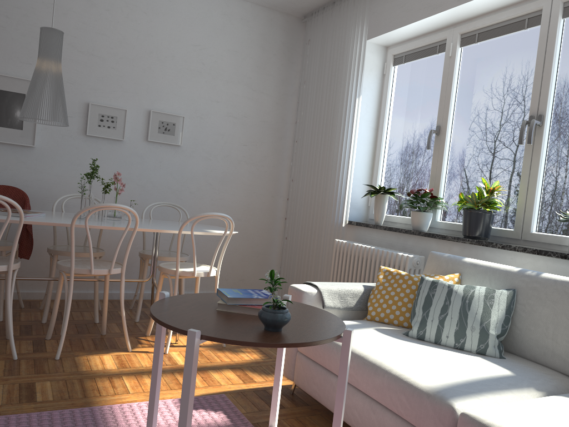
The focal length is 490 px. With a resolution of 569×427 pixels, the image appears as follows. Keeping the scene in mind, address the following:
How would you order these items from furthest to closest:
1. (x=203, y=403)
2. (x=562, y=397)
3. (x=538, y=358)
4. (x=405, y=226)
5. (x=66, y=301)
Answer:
(x=405, y=226), (x=66, y=301), (x=203, y=403), (x=538, y=358), (x=562, y=397)

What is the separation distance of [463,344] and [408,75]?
2.54m

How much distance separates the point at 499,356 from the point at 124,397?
5.79 ft

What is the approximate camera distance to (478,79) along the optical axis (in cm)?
338

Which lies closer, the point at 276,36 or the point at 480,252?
the point at 480,252

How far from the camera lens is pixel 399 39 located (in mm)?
4003

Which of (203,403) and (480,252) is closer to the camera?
(203,403)

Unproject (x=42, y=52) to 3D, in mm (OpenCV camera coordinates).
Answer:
(-1510, -1057, 3074)

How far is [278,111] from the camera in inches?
197

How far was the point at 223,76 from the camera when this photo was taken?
15.5 feet

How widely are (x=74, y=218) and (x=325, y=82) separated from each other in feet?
8.63

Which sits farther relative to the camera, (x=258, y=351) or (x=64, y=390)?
(x=258, y=351)

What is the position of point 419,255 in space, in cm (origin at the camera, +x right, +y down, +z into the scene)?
(90, 22, 329)

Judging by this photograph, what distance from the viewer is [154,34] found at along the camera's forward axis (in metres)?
4.37

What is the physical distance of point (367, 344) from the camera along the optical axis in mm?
2182

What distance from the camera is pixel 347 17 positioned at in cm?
427

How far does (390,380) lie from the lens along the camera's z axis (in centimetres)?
191

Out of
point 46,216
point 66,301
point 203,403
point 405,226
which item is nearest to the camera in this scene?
point 203,403

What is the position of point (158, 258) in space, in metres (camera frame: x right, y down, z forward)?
(-0.97, 0.28, 3.76)

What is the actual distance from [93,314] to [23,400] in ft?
5.26

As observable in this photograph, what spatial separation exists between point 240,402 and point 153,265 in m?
1.45

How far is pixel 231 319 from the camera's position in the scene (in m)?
1.48

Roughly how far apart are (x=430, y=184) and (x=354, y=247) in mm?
732
